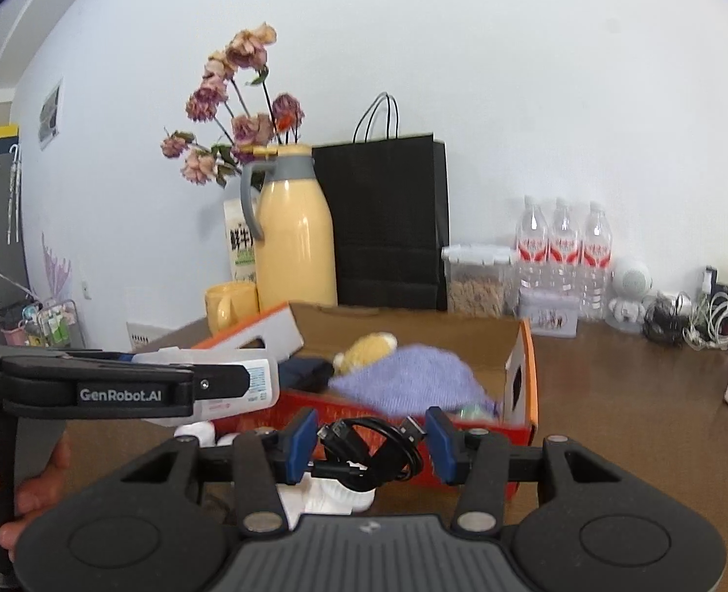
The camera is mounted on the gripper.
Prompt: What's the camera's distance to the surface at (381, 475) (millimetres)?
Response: 139 millimetres

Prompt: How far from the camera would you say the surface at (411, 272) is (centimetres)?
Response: 63.6 centimetres

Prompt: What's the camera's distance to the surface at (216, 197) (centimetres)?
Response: 91.4 centimetres

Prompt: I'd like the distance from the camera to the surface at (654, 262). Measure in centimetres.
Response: 54.2 centimetres

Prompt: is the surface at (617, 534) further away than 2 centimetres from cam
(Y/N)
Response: Y

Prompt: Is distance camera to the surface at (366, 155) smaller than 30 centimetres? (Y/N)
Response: N

